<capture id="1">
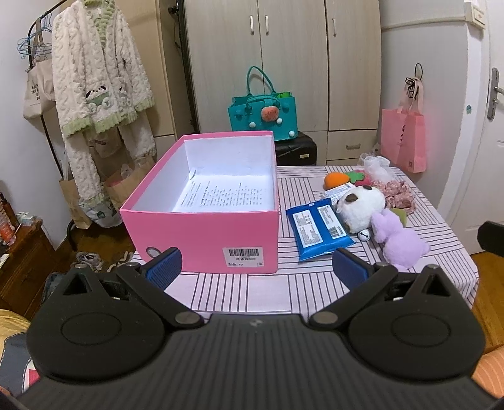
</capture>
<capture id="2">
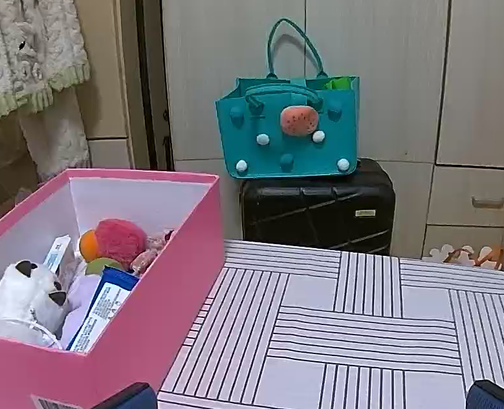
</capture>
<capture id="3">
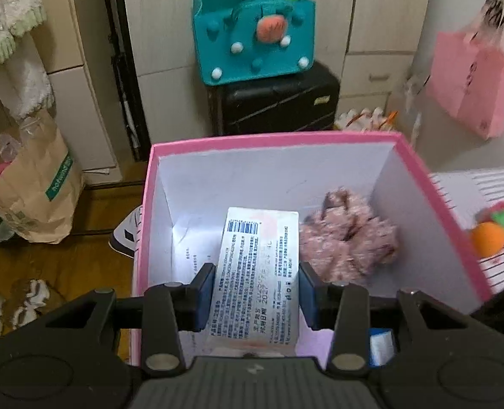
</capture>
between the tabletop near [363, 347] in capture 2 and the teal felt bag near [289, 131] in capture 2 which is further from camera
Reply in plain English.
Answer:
The teal felt bag is farther.
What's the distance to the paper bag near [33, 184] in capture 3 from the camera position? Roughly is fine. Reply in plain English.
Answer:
Roughly 74 cm from the viewpoint.
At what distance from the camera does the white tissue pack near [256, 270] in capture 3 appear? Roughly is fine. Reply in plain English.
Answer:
It's 15 cm away.
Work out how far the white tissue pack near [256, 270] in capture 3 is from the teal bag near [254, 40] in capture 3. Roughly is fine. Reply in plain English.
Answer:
That's roughly 68 cm.
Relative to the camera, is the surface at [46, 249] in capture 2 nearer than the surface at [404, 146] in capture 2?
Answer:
Yep
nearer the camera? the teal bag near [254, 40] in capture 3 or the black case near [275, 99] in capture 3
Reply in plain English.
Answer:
That's the teal bag.
